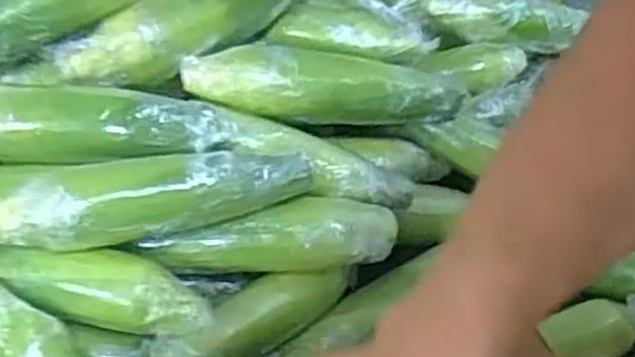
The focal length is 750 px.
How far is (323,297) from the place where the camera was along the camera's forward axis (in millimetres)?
631

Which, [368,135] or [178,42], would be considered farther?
[368,135]

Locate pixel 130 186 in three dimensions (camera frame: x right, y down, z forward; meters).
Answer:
(-0.131, 0.007, 0.560)

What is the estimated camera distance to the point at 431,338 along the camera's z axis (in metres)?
0.306

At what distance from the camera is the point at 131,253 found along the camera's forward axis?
0.578m

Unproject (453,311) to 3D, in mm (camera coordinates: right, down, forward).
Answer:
(57, 56, 307)

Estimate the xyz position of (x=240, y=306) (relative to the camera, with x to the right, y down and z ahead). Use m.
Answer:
(-0.061, 0.103, 0.605)

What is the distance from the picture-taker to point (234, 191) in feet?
1.853

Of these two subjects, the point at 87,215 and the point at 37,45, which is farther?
the point at 37,45

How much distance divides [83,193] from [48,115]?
0.078 metres

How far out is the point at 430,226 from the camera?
0.665 meters

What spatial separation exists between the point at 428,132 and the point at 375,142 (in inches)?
2.02

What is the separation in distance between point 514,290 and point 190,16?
0.410 meters

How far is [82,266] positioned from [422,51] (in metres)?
0.360

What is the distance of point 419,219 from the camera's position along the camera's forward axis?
0.663 metres

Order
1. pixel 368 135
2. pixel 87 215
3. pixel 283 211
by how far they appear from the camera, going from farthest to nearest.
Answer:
pixel 368 135, pixel 283 211, pixel 87 215

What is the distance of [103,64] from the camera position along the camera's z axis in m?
0.605

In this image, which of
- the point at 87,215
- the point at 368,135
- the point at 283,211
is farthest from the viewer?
the point at 368,135

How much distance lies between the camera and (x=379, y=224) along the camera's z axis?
0.605 meters

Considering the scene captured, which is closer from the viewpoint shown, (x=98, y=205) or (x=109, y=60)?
(x=98, y=205)

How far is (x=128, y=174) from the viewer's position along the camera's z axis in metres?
0.561

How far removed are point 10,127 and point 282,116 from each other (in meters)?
0.204

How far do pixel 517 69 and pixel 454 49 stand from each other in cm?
7.4
